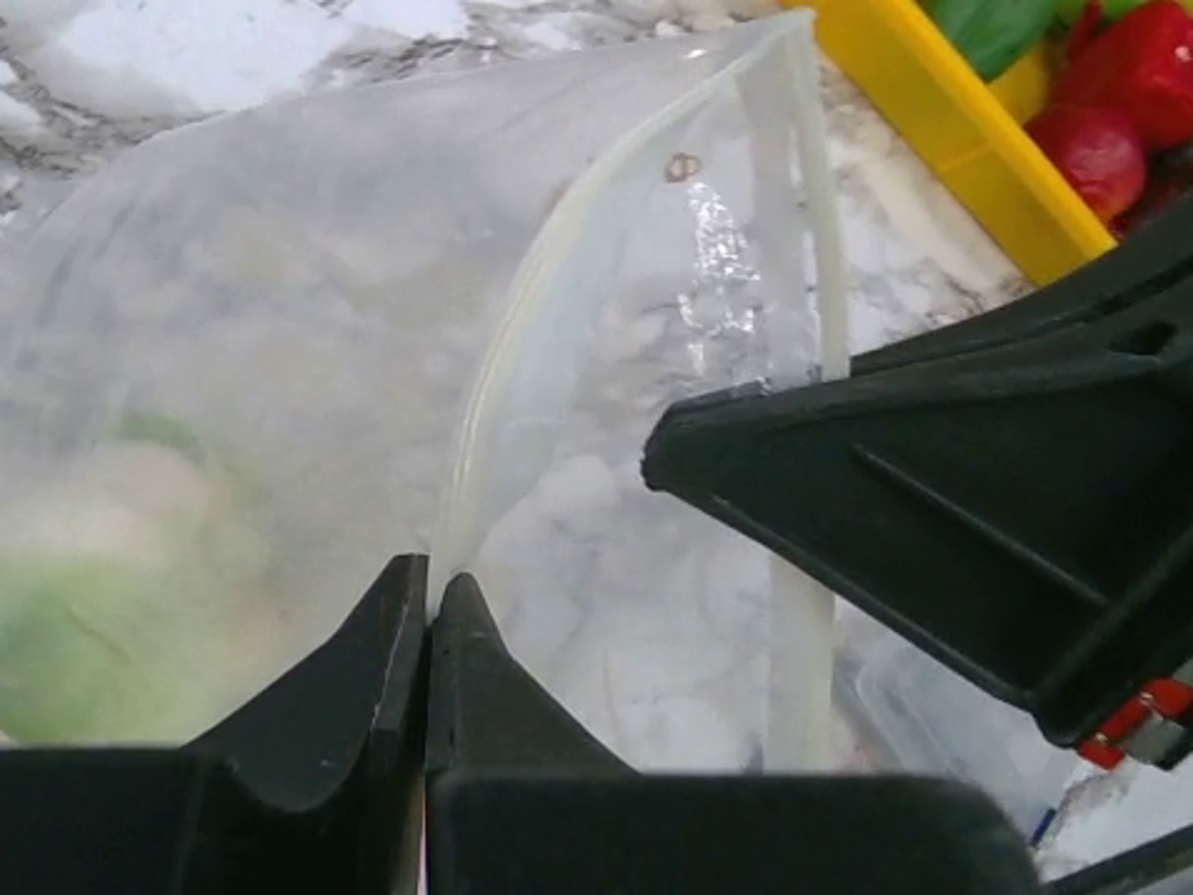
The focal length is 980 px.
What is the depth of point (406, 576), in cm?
13.6
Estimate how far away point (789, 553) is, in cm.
18.0
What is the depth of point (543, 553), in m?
0.447
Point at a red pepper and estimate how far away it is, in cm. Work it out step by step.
Position in the image: (1159, 66)
Endpoints: (1125, 114), (1179, 4)
Apparent span = √((1179 - 1125)² + (114 - 4)²) = 123 px
True span ≈ 6.7 cm
Distance from the camera = focal length · true span / apparent span = 980 · 6.7 / 123 = 53.4 cm
